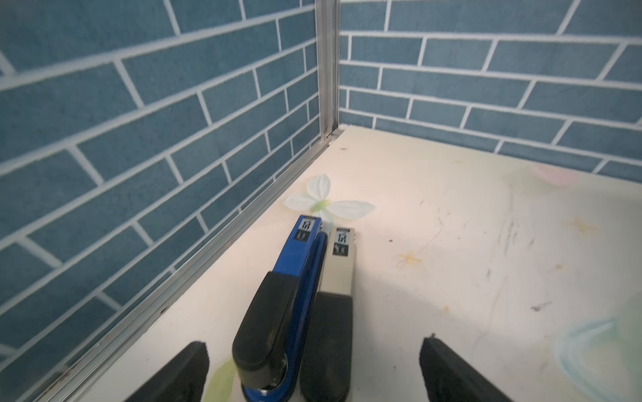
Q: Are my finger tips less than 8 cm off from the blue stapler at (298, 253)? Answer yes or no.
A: No
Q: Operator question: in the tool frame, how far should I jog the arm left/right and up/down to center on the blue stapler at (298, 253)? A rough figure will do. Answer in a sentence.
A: The gripper should go 1 cm to the left and 3 cm down.
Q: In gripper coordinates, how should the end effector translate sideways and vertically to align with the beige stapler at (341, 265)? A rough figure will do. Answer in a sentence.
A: The gripper should go 2 cm to the right and 3 cm down.
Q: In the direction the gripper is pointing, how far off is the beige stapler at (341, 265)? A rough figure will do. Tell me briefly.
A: The beige stapler at (341, 265) is 9 cm ahead.
